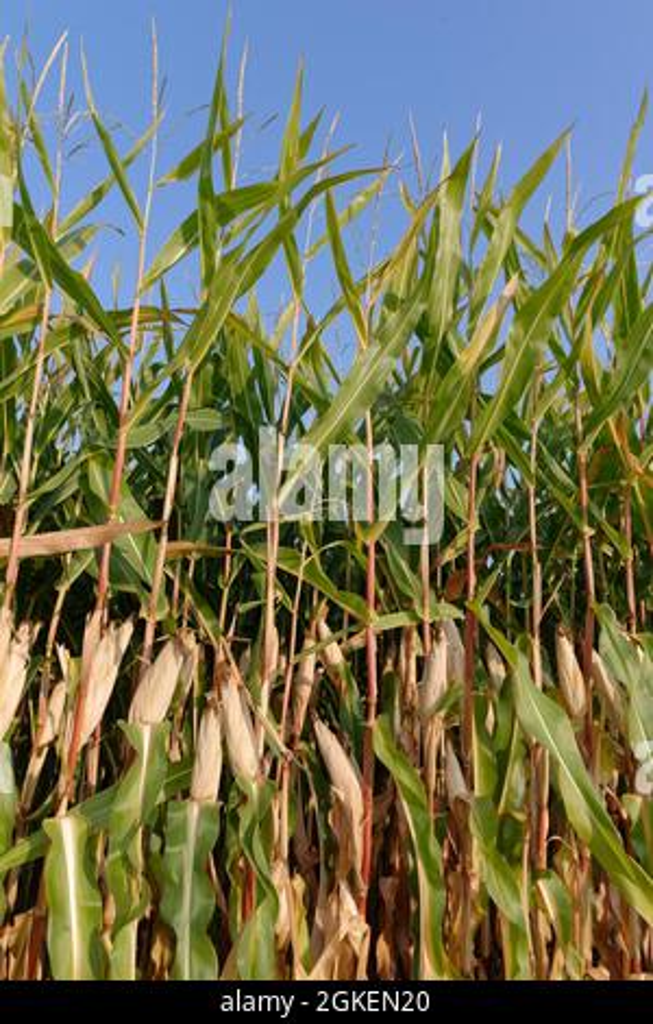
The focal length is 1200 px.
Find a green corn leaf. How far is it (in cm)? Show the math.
Position in the image: (190, 887)
Edge pixels: (188, 800), (192, 979)
Apparent span = sqrt((192 - 188)^2 + (979 - 800)^2) = 179 px
Real span: about 25.3 cm
Distance = focal length * real span / apparent span = 1200 * 25.3 / 179 = 169.6 cm
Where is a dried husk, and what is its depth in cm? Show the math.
Position in the image: (345, 796)
Edge pixels: (323, 722), (358, 879)
Apparent span = sqrt((358 - 323)^2 + (879 - 722)^2) = 161 px
Real span: about 24.8 cm
Distance = focal length * real span / apparent span = 1200 * 24.8 / 161 = 184.8 cm
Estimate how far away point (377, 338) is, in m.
1.934
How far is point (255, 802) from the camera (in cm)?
176.3
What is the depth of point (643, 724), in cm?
191.3
